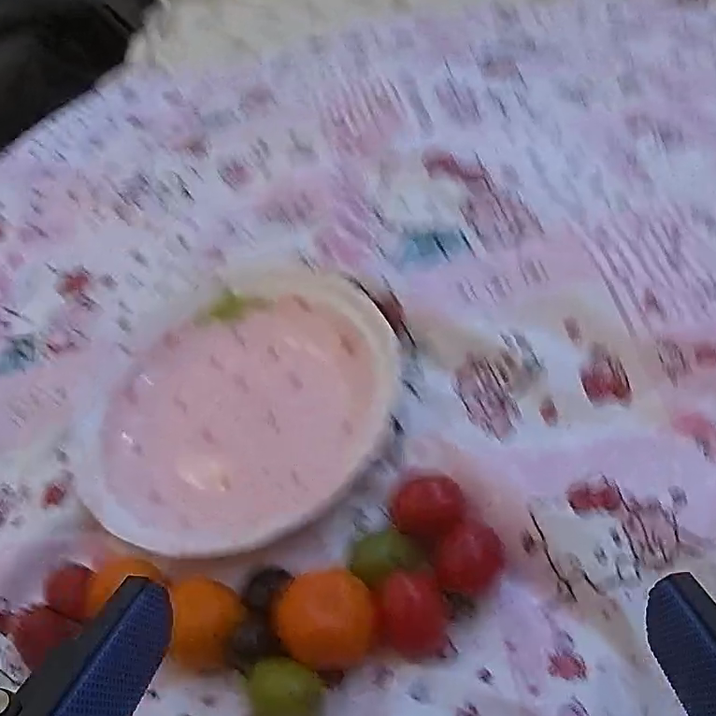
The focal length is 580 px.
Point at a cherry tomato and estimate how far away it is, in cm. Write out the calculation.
Pixel: (425, 509)
Edges: (390, 507), (465, 507)
Size in pixels = 465 − 390 = 75 px
Real size ≈ 3.4 cm
Distance from the camera = focal length × real size / size in pixels = 580 × 3.4 / 75 = 26.3 cm
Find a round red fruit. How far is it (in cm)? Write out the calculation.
Pixel: (410, 602)
Edges: (379, 615), (448, 615)
Size in pixels = 448 − 379 = 69 px
Real size ≈ 2.8 cm
Distance from the camera = focal length × real size / size in pixels = 580 × 2.8 / 69 = 23.5 cm
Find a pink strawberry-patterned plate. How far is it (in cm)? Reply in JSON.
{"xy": [249, 404], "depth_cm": 33.5}
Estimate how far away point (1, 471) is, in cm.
32.2
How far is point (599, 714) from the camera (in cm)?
19.2
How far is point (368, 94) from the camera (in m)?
0.521
